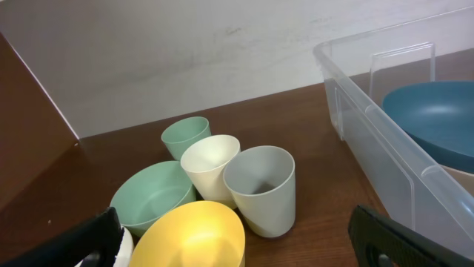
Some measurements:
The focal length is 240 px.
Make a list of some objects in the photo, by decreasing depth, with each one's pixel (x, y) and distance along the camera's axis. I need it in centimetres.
- green cup: [179, 136]; 40.3 cm
- green cup: [158, 189]; 38.2 cm
- blue bowl: [438, 116]; 33.4 cm
- white cup: [204, 162]; 33.2 cm
- gray cup: [260, 180]; 29.8 cm
- yellow bowl: [196, 233]; 29.1 cm
- white bowl: [124, 256]; 25.3 cm

